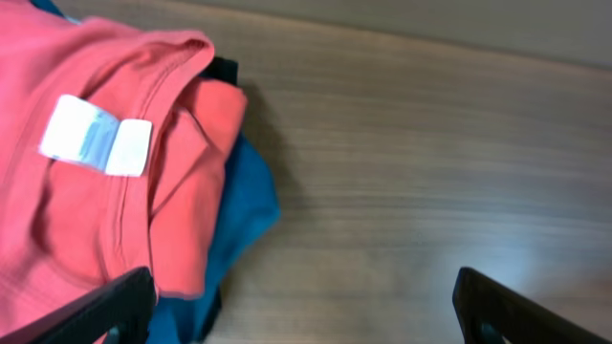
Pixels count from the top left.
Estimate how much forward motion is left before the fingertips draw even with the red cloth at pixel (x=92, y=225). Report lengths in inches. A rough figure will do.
Estimated 3 in.
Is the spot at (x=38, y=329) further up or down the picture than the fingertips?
In the picture, the spot at (x=38, y=329) appears further down.
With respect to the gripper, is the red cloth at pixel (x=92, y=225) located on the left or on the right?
Left.
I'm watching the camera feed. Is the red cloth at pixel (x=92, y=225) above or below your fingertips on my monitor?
In the image, the red cloth at pixel (x=92, y=225) is above the fingertips.
